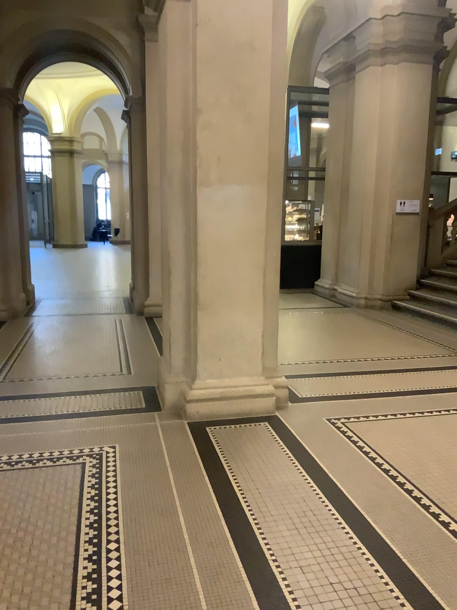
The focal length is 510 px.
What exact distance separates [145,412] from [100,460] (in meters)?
0.83

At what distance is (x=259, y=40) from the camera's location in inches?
144

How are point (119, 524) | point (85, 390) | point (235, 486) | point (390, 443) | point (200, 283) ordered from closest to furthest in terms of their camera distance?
point (119, 524), point (235, 486), point (390, 443), point (200, 283), point (85, 390)

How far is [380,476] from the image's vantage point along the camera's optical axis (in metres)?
2.98

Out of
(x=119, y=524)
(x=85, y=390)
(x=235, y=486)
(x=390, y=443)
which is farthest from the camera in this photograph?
(x=85, y=390)

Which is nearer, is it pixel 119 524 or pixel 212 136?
pixel 119 524

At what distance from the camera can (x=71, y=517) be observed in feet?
8.38

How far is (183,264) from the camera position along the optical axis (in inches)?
148

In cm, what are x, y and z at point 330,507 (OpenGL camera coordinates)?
(54, -110, -266)

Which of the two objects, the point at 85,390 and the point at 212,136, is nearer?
the point at 212,136

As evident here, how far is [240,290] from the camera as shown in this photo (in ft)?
12.6

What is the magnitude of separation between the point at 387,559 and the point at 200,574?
0.84 meters

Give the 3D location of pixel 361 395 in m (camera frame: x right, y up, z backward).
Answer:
(1.15, -0.83, -4.34)

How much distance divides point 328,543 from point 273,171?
263 centimetres

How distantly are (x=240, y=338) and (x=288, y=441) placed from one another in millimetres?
857

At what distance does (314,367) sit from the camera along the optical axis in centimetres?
491

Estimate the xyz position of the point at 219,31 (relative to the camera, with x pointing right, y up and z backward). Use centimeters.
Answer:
(-6, 184, -350)

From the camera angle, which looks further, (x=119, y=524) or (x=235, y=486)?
(x=235, y=486)

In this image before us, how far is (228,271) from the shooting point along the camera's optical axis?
3.78 metres

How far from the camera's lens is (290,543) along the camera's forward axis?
2373 millimetres

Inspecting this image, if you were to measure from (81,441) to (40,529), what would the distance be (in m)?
0.98

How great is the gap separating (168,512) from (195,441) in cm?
87

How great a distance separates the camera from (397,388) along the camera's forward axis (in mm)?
4492
